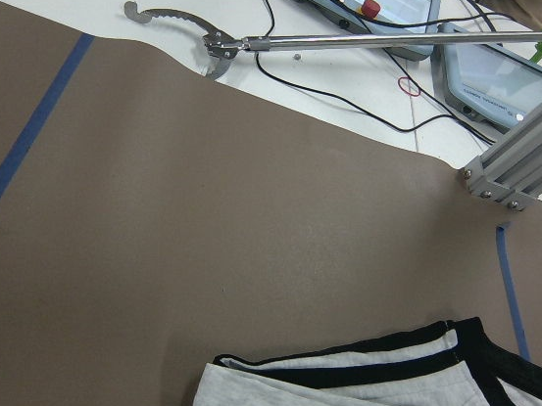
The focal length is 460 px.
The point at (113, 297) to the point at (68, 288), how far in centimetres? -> The distance is about 2.6 centimetres.
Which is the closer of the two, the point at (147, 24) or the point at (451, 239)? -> Looks like the point at (451, 239).
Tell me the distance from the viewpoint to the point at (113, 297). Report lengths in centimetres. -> Depth: 26.6 centimetres.
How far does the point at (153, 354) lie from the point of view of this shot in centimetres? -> Its depth is about 25.7 centimetres.
